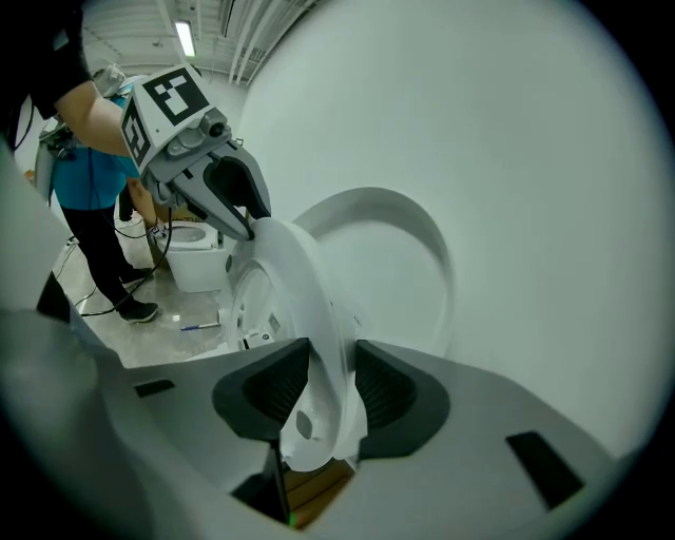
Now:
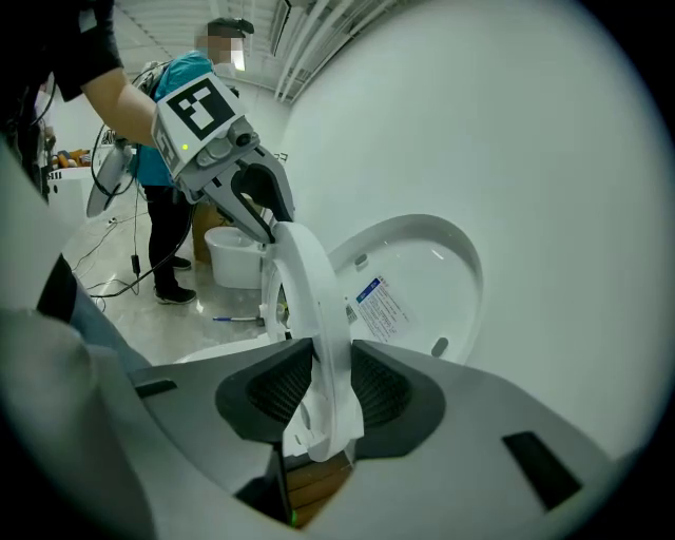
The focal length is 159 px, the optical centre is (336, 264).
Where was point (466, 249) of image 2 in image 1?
[432, 234]
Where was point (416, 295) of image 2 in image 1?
[372, 293]
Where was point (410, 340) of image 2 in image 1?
hidden
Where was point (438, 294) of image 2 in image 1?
[398, 291]
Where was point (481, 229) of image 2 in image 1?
[451, 202]
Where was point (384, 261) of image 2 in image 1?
[333, 251]
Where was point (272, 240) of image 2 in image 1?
moved
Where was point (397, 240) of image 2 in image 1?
[345, 225]
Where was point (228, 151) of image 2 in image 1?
moved
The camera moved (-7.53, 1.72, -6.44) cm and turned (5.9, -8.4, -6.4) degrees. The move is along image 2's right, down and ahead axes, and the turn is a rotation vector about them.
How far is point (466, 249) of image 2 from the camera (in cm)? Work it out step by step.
Same point in image 1: (432, 234)
Lens distortion: too large to triangulate
Depth by eye ≈ 24.0 cm
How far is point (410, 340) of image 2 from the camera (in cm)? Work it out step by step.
Same point in image 1: hidden, so can't triangulate
Depth by eye ≈ 28.8 cm
